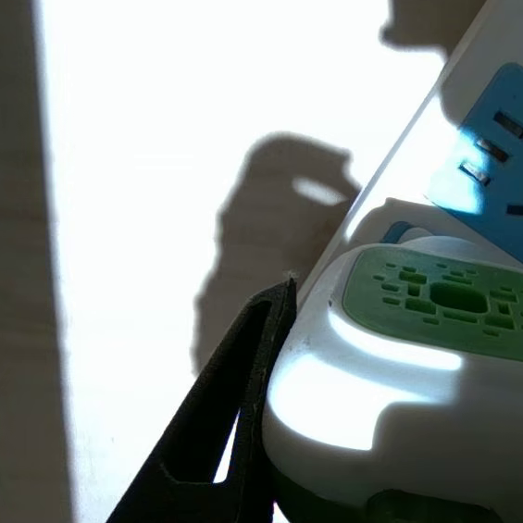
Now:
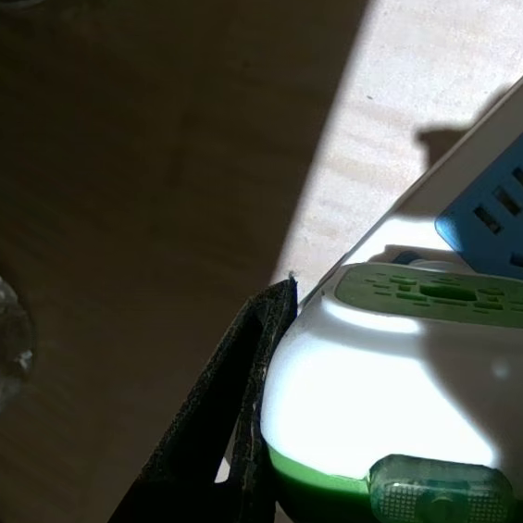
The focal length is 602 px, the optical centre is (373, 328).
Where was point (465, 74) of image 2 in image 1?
[152, 101]
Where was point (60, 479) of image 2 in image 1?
out of view
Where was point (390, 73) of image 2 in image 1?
[83, 116]
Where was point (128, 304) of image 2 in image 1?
out of view
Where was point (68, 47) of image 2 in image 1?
out of view
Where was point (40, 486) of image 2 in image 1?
out of view
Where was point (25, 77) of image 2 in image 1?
out of view
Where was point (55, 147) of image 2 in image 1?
out of view
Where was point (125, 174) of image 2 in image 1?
out of view
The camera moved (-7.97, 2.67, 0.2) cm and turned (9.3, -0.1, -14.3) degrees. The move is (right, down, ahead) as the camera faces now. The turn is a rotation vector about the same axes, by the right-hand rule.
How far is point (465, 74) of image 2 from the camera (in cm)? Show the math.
Match in image 1: (152, 101)
Lens distortion: small
Corrected for the turn = (152, 101) rotated by (-9.3, 0.1, 14.3) degrees = (212, 162)
Shift in x = 212 - 465 = -253 px
Pixels from centre = 212 - 373 = -161 px
Depth = (focal length · move right - pixels from centre · move ahead) / shift = (602 · (-7.97) - (-161) · 0.2) / (-253) = (-4797.94 - (-32.2)) / (-253) = -4765.74 / (-253) = 18.8 cm
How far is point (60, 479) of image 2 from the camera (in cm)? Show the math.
Match in image 1: out of view, so can't triangulate
Depth ≈ 25.0 cm
